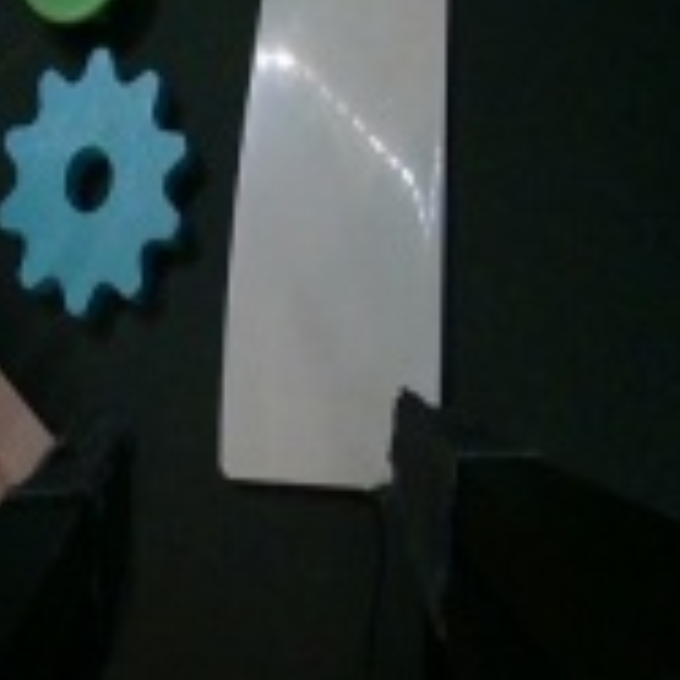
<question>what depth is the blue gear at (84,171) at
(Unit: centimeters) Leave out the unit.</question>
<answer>31.4</answer>
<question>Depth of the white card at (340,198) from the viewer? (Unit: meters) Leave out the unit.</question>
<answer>0.299</answer>
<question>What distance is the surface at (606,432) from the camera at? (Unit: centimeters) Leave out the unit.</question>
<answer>27.9</answer>
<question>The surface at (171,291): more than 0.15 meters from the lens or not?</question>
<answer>Yes</answer>
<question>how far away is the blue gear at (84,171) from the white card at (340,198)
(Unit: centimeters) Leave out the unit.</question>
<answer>9.8</answer>
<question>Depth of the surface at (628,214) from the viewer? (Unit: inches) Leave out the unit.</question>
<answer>11.3</answer>
